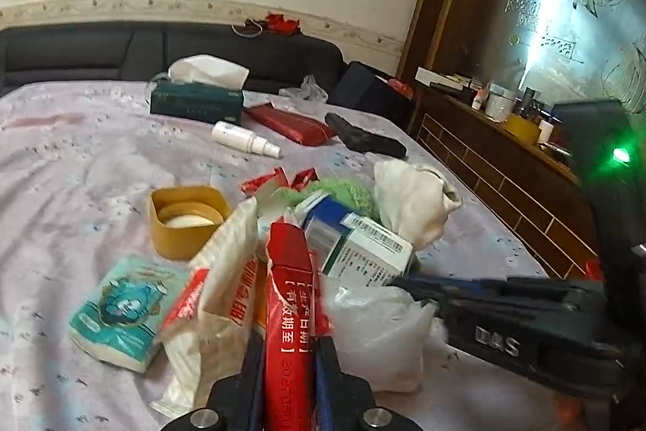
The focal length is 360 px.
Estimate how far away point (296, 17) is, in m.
1.542
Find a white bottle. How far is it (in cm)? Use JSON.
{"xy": [229, 135], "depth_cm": 46.1}
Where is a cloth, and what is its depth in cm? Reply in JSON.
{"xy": [4, 231], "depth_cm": 24.0}
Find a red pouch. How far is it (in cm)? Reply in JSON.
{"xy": [288, 357], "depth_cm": 9.8}
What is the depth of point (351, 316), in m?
0.149
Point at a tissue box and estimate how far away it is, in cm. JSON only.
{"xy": [206, 103], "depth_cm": 50.3}
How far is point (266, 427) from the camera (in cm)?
9.1
